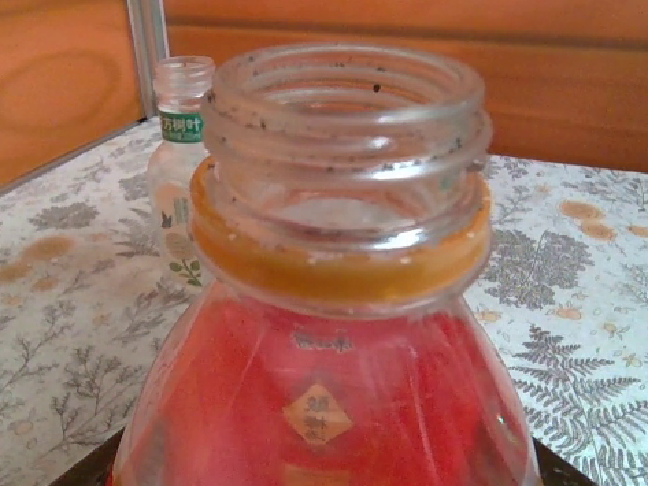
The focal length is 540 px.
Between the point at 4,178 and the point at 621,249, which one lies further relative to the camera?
the point at 4,178

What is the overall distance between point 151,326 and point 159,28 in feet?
1.772

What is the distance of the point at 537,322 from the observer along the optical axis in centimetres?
36.7

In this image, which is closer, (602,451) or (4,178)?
(602,451)

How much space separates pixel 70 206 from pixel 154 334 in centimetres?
23.3

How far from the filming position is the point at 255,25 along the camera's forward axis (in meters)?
0.706

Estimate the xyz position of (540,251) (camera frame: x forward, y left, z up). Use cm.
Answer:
(45.0, -18.0, -0.7)

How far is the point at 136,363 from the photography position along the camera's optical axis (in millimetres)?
326

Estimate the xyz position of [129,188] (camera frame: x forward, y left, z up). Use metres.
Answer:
(0.551, 0.202, 0.057)

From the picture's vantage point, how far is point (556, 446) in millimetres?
276

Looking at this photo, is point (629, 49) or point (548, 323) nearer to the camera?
point (548, 323)

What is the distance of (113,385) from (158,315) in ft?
0.225

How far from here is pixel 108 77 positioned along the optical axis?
726 millimetres

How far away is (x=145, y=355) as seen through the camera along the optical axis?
0.333 meters

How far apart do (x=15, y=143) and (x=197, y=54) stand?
27.7cm

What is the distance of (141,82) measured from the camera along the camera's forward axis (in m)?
0.786

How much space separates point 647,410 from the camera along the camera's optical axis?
0.300 metres

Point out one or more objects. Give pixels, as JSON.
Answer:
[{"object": "clear bottle", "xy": [181, 137]}, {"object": "red bottle", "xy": [332, 384]}]
